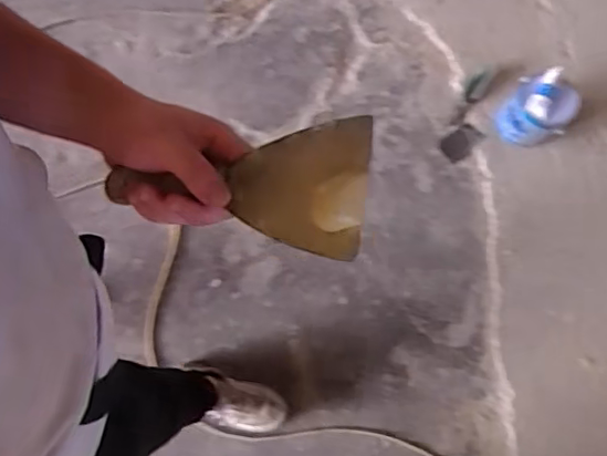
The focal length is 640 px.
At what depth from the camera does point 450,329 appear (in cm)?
169.7

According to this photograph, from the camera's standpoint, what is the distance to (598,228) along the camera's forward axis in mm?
1766

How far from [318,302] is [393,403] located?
31.8 centimetres

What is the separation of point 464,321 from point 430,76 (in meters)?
0.73

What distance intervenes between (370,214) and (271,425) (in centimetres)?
61.4

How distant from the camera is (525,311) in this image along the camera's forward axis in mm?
1714

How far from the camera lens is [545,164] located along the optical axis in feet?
5.96

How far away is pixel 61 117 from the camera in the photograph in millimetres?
478

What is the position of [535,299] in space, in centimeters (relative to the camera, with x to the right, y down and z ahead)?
(62.9, 19.3, 172.5)

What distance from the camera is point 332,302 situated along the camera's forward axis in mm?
1656

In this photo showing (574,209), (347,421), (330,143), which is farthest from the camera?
(574,209)

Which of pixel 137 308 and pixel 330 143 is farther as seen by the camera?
pixel 137 308

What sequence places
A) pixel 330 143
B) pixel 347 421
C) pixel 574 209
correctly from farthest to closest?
pixel 574 209 > pixel 347 421 > pixel 330 143

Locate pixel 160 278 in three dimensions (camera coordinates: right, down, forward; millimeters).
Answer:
(-364, 129, 1625)

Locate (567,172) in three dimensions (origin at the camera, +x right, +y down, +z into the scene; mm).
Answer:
(751, -159, 1809)

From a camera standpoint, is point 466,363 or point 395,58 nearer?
point 466,363

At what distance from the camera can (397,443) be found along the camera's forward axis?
1.60 metres

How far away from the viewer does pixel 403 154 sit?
180.4cm

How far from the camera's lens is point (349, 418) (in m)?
1.59

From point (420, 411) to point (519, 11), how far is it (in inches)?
50.16

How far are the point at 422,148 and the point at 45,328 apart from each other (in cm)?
149.2

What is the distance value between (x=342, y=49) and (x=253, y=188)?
1478 mm

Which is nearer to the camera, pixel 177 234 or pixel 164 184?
pixel 164 184
